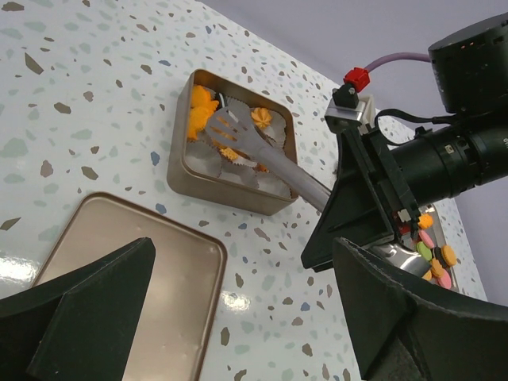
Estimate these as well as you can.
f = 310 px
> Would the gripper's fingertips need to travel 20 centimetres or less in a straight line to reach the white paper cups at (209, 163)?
No.
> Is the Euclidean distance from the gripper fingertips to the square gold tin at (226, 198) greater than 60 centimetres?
No.
